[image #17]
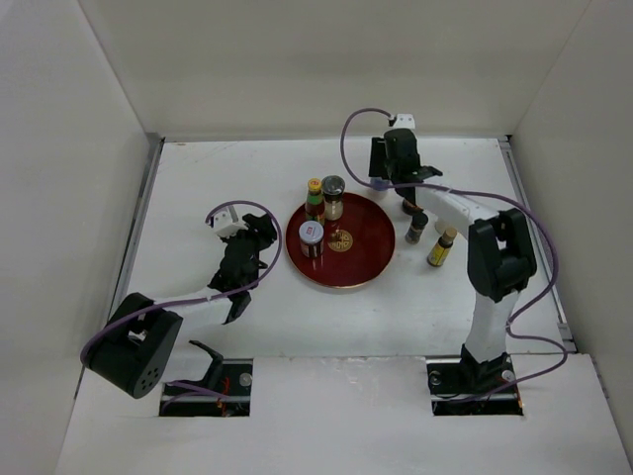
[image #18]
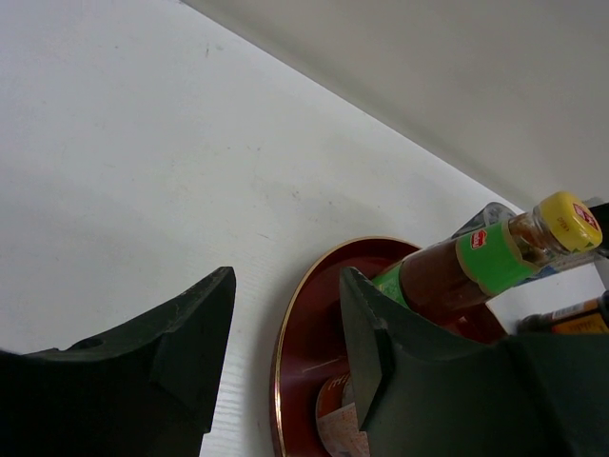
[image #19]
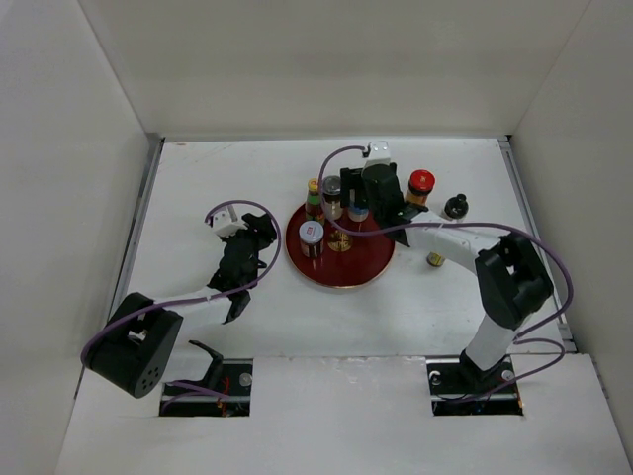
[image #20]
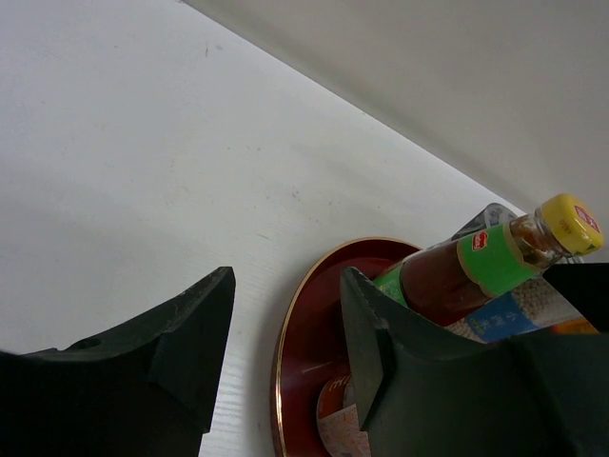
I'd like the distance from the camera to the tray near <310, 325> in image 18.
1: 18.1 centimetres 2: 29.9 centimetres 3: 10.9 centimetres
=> 2
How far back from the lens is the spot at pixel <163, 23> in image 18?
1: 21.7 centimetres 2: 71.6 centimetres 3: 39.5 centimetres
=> 3
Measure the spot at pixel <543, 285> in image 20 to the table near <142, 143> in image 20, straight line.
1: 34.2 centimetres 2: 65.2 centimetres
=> 1
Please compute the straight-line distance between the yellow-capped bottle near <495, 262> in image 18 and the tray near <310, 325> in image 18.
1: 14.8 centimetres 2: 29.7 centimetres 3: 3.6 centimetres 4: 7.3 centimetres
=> 1
